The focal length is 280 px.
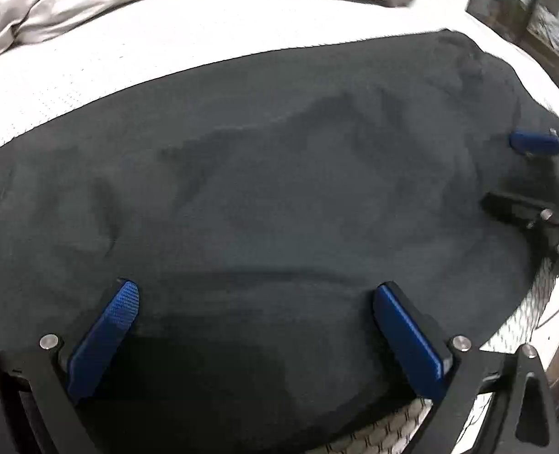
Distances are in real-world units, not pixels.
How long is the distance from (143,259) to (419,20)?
761mm

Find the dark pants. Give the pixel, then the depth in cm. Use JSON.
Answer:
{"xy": [263, 197], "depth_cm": 14.1}

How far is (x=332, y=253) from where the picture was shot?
0.130m

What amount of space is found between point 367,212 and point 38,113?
33.5 centimetres

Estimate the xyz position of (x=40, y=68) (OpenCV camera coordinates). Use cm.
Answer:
(-35.4, -23.4, 25.2)

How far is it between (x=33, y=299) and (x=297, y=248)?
0.145 meters

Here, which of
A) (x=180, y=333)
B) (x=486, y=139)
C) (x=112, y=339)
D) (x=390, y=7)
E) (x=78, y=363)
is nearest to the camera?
(x=78, y=363)

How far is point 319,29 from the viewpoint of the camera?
35.6 centimetres

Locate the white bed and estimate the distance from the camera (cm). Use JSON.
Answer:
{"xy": [126, 65], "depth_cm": 25.6}

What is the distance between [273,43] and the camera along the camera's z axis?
1.008 feet

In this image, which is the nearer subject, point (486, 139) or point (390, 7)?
point (486, 139)

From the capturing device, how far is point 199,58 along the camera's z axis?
270mm

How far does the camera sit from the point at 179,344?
0.105 m

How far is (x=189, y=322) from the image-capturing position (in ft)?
0.362

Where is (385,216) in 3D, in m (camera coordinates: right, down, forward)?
(0.058, -0.005, 0.145)

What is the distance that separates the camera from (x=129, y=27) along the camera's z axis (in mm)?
315

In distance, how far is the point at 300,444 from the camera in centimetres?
8.7

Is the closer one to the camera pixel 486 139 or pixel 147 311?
pixel 147 311

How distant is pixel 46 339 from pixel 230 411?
0.073m
